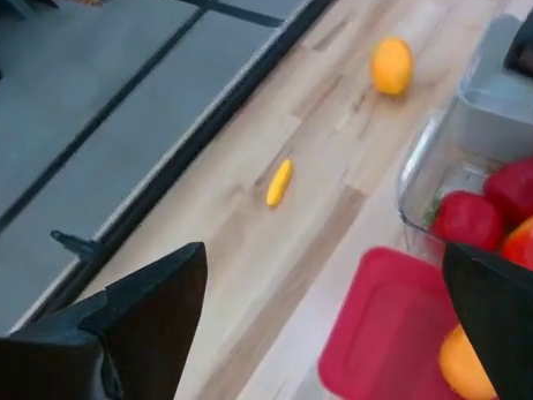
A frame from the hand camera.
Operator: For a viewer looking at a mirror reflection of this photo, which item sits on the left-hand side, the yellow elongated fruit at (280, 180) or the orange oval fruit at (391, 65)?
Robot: the orange oval fruit
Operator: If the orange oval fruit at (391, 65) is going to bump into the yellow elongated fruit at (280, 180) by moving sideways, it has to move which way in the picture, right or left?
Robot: left
